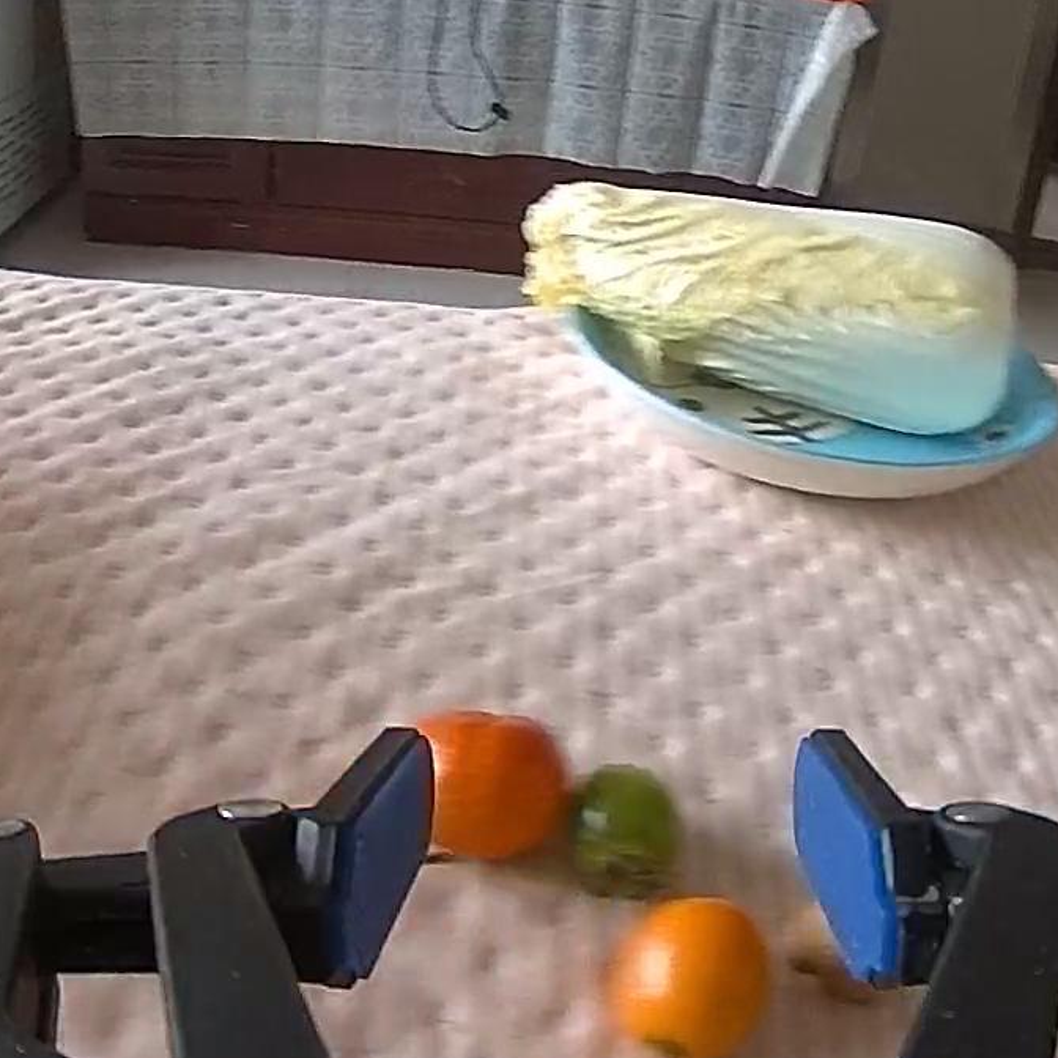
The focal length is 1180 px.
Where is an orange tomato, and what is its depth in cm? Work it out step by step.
Location: (501, 770)
Edge pixels: (487, 712), (505, 858)
Size in the image = √((505 - 487)² + (858 - 712)²) = 147 px
Physical size ≈ 3.3 cm
Distance from the camera = focal length × physical size / size in the image = 1180 × 3.3 / 147 = 26.5 cm
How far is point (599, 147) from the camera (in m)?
1.708
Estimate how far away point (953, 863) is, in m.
0.107
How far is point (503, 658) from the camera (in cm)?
32.4
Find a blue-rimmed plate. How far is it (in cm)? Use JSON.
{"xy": [728, 443], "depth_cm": 40.1}
